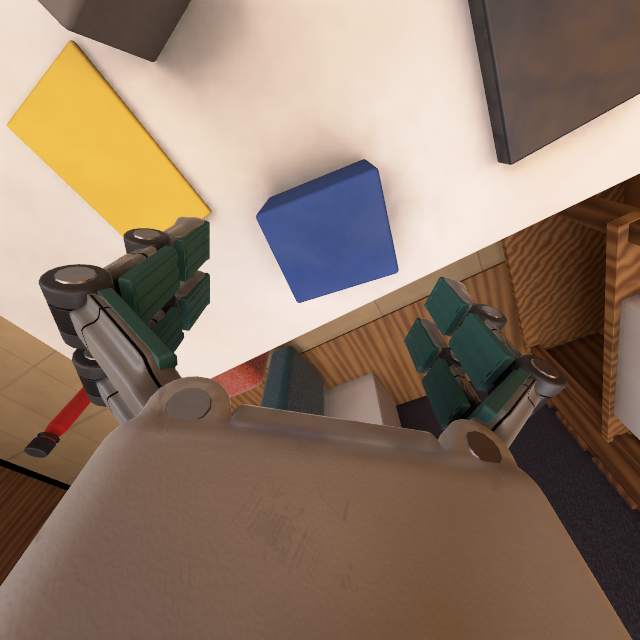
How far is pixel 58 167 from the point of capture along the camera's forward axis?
0.219 m

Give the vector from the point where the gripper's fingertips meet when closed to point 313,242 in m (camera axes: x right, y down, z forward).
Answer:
(-0.005, -0.041, 0.051)

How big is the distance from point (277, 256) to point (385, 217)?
0.085 metres

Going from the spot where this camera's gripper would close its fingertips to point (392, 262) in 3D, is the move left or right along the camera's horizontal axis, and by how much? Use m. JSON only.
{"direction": "right", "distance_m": 0.057}

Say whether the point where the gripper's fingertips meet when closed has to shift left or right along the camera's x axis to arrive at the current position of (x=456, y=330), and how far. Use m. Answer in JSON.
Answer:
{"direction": "right", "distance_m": 0.062}

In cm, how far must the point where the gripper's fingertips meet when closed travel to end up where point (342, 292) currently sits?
14.8

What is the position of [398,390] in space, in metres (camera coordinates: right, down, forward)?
(0.511, 0.459, 1.723)

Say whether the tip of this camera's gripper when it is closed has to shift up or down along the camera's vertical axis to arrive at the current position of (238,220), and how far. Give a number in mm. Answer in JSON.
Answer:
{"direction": "up", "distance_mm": 76}

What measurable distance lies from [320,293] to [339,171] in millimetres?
97

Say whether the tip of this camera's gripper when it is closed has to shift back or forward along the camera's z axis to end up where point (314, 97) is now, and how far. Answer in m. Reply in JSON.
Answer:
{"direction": "forward", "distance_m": 0.048}

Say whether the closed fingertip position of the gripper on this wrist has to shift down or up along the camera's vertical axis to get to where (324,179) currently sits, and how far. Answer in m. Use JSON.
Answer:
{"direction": "up", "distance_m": 0.091}

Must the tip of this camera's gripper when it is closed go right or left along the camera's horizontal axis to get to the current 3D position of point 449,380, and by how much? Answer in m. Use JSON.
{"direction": "right", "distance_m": 0.058}

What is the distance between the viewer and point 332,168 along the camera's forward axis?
0.223 m

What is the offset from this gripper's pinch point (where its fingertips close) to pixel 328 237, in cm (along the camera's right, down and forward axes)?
(0.6, -4.4, 4.9)

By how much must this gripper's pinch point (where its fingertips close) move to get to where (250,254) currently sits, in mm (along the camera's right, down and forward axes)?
(-71, -49, 120)

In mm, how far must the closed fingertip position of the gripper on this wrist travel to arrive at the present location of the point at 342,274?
72

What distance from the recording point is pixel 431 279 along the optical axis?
1.265 meters

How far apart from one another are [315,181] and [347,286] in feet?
0.287

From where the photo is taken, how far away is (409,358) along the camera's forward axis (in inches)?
61.13

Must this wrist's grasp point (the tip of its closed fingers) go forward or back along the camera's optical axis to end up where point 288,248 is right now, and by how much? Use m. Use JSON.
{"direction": "forward", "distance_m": 0.054}
